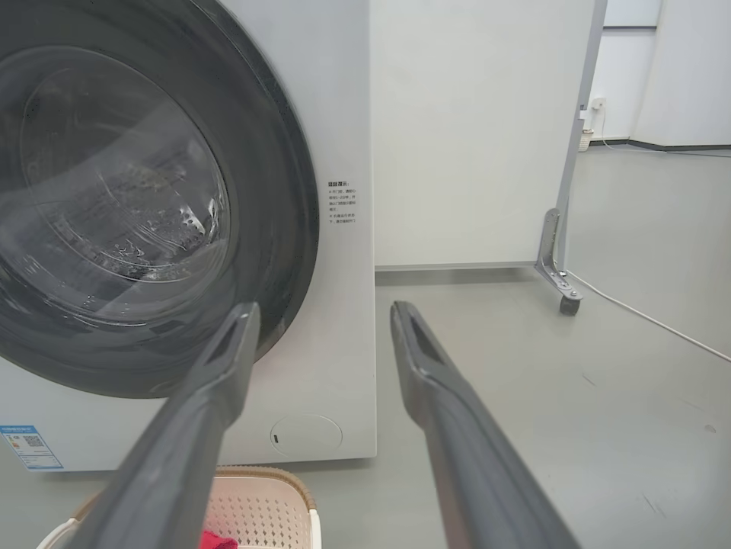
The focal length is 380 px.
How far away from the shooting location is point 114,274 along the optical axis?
1.475 feet

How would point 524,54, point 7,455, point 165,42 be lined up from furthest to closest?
point 524,54
point 7,455
point 165,42

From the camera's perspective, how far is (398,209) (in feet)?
3.216

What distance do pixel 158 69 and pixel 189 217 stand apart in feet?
0.509

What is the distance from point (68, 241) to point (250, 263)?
241mm

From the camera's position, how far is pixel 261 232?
398 mm

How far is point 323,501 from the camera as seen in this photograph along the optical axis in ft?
1.754

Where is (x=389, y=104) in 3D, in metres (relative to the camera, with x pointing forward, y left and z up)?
(0.873, -0.052, 0.380)

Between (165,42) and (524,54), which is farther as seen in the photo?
(524,54)

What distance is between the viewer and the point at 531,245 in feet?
3.482

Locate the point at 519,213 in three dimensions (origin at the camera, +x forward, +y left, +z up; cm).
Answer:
(101.8, -39.9, 15.6)

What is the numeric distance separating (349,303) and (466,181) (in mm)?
628

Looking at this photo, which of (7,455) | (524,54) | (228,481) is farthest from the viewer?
(524,54)

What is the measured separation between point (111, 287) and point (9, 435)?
0.339m

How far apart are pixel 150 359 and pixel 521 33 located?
3.073ft

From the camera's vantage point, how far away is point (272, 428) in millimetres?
538

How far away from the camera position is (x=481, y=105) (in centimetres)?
89.4

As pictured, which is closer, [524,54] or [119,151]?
[119,151]

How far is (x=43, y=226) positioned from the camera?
0.425 metres

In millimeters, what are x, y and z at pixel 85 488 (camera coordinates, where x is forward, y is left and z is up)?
(553, 462, -352)

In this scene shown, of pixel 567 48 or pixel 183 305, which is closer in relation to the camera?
pixel 183 305

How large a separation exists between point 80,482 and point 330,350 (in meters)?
0.507

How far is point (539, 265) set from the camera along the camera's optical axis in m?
1.082
